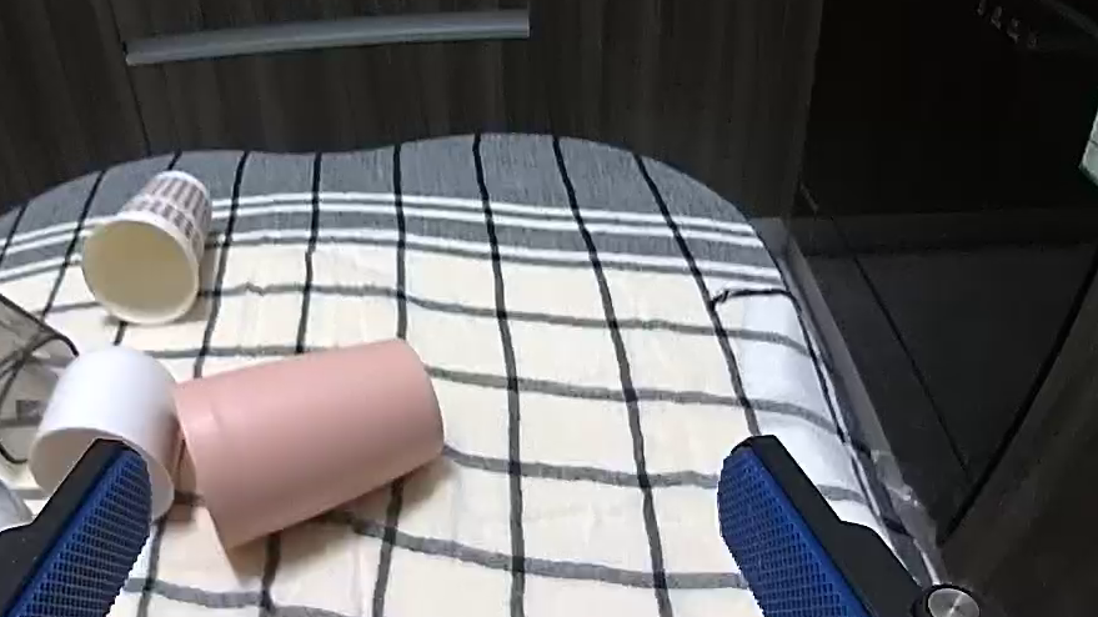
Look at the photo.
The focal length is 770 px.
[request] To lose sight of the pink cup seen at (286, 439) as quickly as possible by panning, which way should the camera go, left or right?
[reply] right
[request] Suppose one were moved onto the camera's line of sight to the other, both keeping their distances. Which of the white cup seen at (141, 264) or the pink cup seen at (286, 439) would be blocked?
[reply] the white cup
